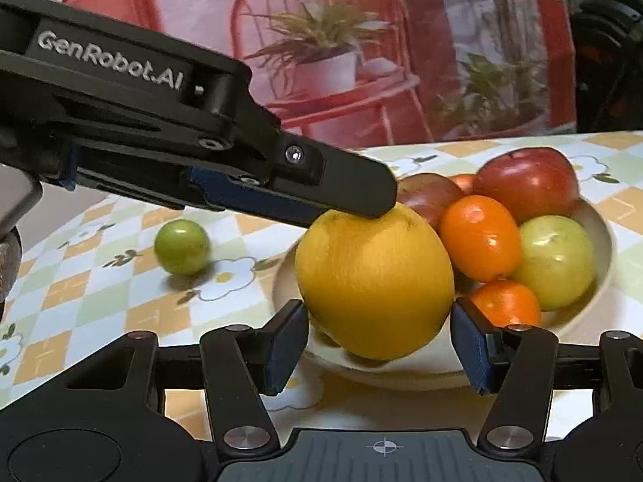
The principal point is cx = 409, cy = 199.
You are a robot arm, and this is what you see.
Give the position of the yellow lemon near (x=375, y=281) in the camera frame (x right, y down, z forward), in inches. -0.1, 0.9, 5.0
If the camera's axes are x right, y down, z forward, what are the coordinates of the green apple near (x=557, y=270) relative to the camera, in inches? 3.2, 1.2, 7.5
